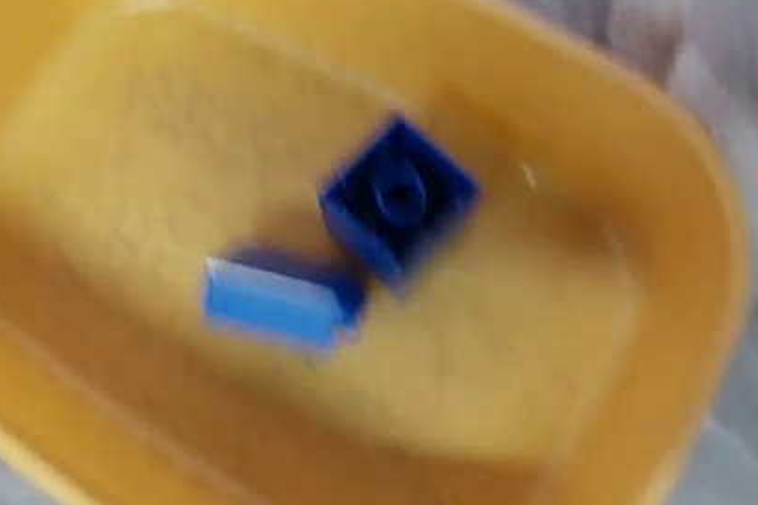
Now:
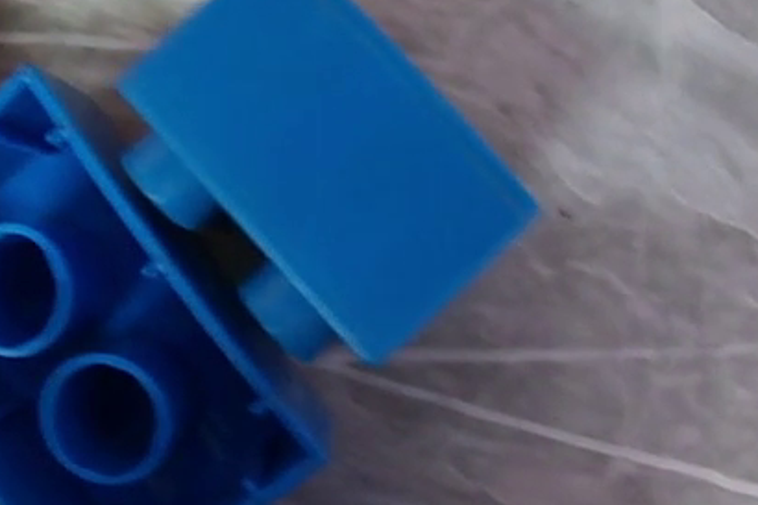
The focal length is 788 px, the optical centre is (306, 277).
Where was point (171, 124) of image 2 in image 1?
out of view
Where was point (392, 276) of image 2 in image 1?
out of view
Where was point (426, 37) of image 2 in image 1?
out of view
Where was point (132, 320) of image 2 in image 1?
out of view
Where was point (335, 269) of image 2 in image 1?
out of view
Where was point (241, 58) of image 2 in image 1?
out of view
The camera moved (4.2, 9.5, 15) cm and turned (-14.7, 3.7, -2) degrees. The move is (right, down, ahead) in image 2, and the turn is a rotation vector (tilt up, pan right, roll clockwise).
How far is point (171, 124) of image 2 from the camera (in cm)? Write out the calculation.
In image 1: out of view, so can't triangulate
Estimated depth ≈ 6.2 cm
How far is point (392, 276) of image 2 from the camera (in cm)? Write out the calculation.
In image 1: out of view, so can't triangulate
Estimated depth ≈ 6.2 cm
